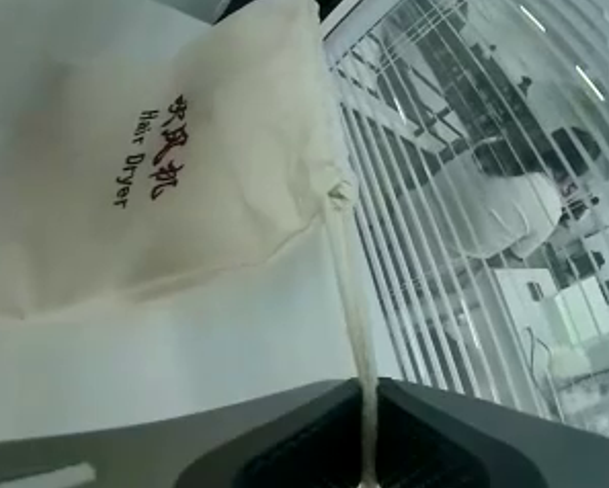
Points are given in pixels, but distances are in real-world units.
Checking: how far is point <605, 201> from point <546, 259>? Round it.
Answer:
4 inches
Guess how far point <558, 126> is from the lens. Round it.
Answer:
11 inches
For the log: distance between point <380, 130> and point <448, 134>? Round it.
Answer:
5 inches
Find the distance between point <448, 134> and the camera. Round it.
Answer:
16 inches
